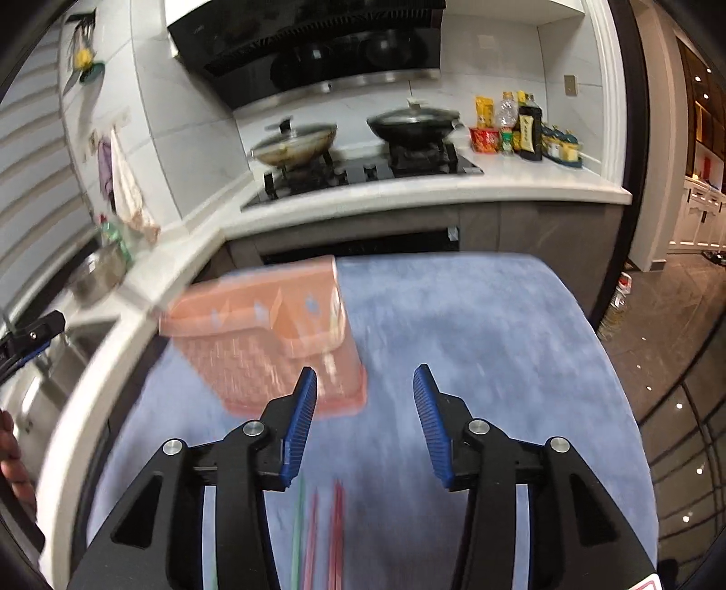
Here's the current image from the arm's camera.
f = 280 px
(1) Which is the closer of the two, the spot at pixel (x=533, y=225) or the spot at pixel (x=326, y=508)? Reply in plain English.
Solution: Should be the spot at pixel (x=326, y=508).
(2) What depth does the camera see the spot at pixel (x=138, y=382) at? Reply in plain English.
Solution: It's roughly 40.5 centimeters from the lens.
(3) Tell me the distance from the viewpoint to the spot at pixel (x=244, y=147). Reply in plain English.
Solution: 109.3 centimeters from the camera.
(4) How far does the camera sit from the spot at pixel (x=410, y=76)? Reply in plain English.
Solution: I'd estimate 83.4 centimeters.
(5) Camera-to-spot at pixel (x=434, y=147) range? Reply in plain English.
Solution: Roughly 82.5 centimeters from the viewpoint.
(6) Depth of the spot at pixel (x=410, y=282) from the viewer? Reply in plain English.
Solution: It's 44.4 centimeters away.
